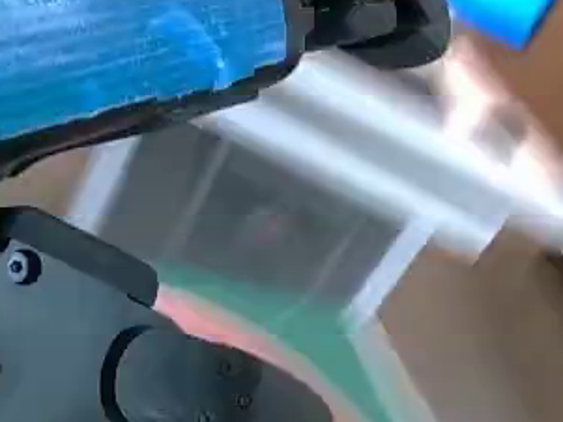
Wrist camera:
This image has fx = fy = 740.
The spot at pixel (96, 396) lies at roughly 9 centimeters from the camera.
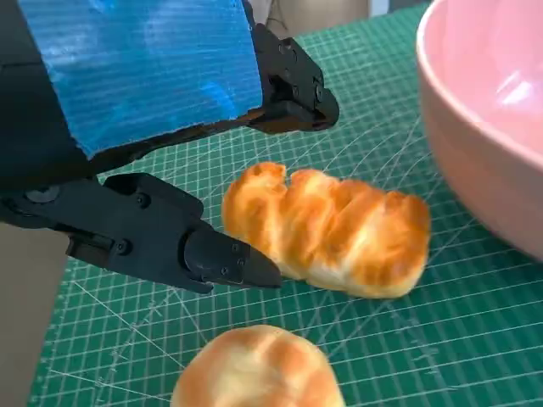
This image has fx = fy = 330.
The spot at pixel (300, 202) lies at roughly 17 centimeters from the camera.
